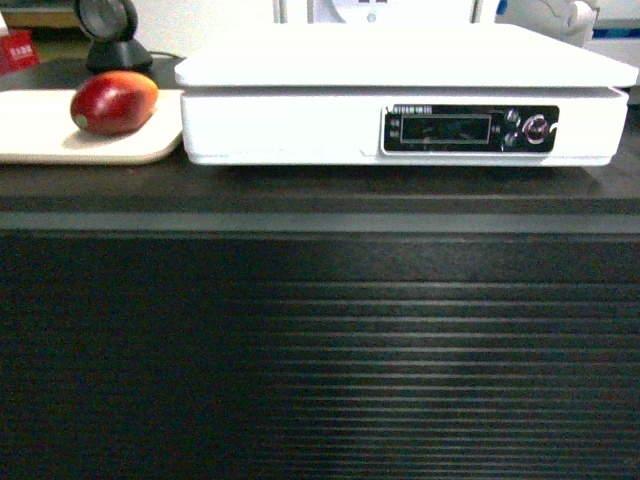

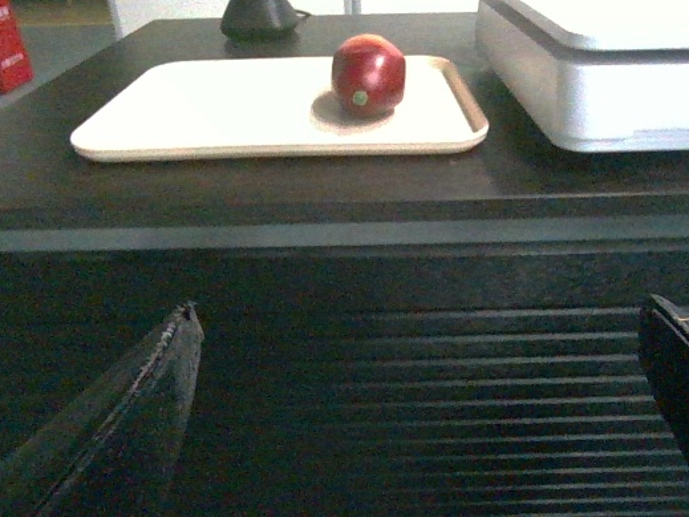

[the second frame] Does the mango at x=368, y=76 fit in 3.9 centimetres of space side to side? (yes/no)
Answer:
No.
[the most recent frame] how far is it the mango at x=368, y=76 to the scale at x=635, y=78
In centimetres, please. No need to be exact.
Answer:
Approximately 18 centimetres.
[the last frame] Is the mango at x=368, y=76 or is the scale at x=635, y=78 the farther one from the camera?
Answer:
The mango.
